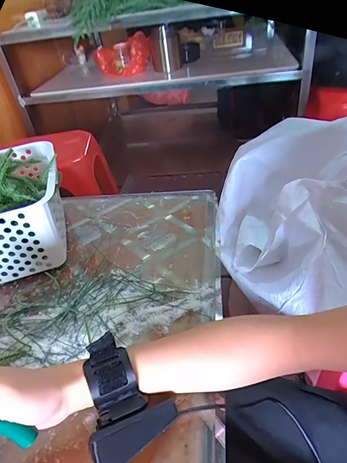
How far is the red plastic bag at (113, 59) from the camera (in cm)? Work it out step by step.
Opposite edges: (96, 65), (149, 43)
Physical span ≈ 23.5 cm
Span in pixels = √((149 - 96)² + (65 - 43)²) = 57 px
Focal length ≈ 320 px
Distance from the camera = focal length · physical span / span in pixels = 320 · 23.5 / 57 = 131.9 cm
